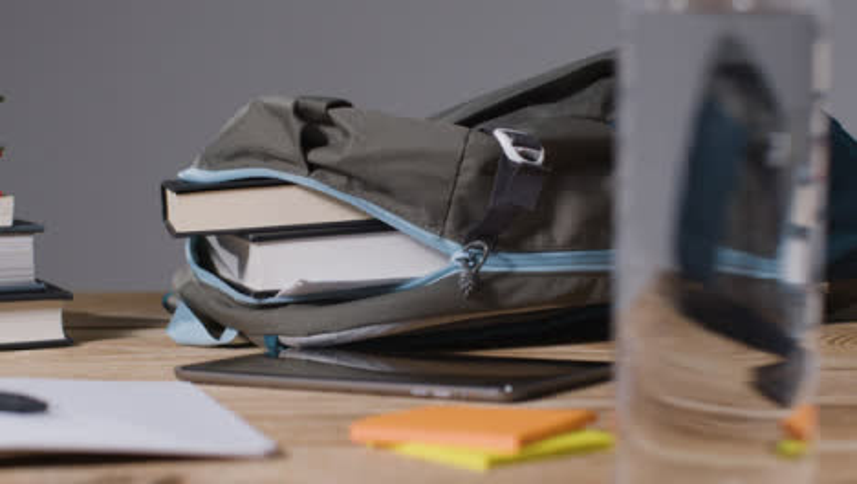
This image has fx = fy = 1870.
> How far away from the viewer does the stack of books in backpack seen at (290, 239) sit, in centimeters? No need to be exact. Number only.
108
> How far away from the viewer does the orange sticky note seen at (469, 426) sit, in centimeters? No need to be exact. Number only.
81
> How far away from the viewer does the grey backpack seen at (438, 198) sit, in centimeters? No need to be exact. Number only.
105
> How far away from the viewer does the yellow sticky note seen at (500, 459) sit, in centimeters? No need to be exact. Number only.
79
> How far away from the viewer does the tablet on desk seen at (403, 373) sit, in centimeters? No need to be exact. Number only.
95
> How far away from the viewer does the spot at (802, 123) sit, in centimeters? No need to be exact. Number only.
70
